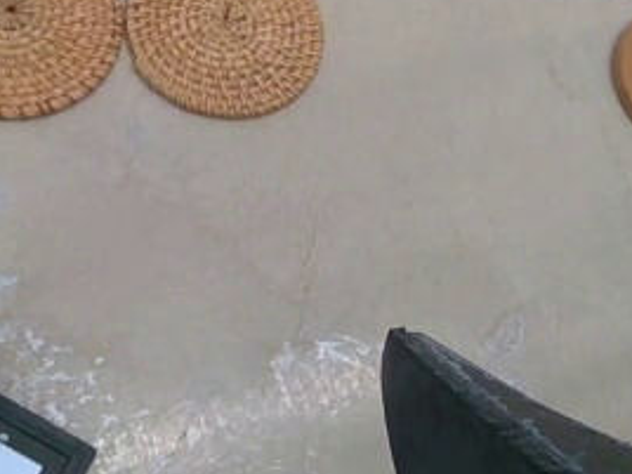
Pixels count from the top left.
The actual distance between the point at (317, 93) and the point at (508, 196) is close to 10 cm.
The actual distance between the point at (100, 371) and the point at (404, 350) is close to 25 cm.
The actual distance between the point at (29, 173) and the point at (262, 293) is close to 11 cm.
